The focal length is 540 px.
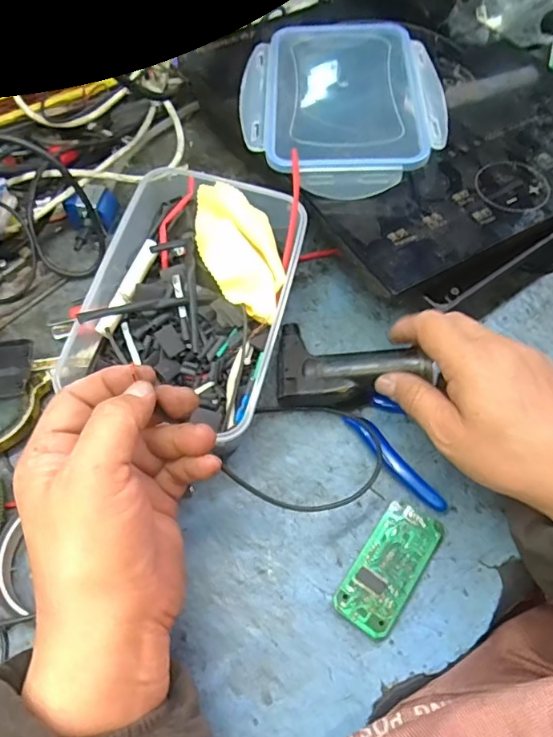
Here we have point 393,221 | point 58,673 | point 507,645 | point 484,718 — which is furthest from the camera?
point 393,221

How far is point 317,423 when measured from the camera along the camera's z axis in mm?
408

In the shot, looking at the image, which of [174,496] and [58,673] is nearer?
[58,673]

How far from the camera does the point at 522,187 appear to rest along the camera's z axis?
0.431 m

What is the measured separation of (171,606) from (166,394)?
107 mm

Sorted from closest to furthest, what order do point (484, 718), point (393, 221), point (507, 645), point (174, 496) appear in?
point (484, 718) < point (174, 496) < point (507, 645) < point (393, 221)

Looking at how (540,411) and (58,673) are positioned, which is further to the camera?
(540,411)

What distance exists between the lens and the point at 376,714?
0.310 metres

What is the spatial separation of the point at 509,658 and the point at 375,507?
122mm

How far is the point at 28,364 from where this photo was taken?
16.13 inches

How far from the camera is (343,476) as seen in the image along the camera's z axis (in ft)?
1.265

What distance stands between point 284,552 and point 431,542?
9.7 centimetres

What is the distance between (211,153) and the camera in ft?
1.867

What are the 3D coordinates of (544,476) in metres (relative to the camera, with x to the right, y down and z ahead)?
(0.148, 0.059, 0.295)

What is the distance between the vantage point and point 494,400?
30.6 centimetres

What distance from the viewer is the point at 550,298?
0.461m

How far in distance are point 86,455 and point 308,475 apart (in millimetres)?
184

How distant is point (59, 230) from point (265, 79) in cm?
23.9

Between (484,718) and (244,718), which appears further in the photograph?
(244,718)

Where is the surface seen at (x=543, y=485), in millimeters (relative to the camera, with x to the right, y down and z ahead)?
(148, 64, 296)

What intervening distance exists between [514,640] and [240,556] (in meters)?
0.185

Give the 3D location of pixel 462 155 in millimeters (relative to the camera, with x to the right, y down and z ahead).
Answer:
(157, -181, 453)

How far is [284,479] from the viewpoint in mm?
385
